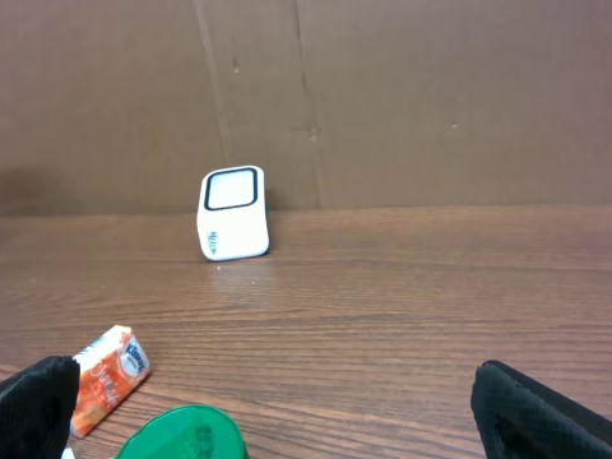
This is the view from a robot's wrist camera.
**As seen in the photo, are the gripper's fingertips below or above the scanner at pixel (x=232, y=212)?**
below

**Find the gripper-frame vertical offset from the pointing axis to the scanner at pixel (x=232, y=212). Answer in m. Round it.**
down: 0.13 m

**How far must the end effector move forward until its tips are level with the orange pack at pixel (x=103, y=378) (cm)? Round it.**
around 18 cm

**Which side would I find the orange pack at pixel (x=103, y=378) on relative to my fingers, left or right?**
left

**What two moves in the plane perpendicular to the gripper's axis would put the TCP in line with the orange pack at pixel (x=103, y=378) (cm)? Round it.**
left: 14 cm, then down: 17 cm

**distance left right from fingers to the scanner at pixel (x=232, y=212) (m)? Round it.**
left: 0.06 m

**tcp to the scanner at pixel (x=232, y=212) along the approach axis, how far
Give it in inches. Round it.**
around 16 in

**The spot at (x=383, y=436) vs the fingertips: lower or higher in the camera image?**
lower

